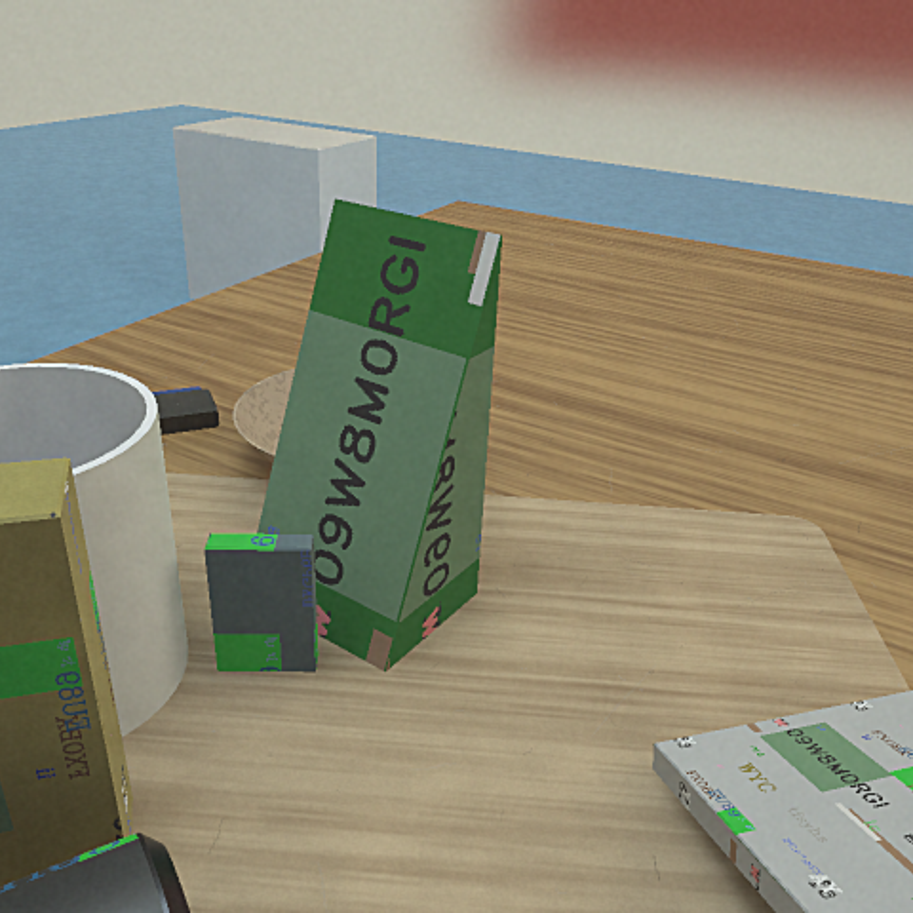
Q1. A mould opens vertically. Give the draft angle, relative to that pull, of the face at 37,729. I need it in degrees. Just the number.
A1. 0

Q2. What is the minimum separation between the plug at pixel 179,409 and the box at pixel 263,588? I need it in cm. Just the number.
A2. 18.1

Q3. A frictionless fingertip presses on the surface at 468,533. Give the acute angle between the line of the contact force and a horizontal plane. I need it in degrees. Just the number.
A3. 0

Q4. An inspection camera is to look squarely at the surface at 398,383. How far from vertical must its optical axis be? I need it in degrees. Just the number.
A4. 68

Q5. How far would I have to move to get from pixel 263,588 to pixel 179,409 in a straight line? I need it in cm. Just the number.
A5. 20.4

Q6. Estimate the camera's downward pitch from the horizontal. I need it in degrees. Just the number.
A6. 29

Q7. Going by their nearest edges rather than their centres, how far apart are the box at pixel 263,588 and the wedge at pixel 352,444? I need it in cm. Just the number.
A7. 0.8

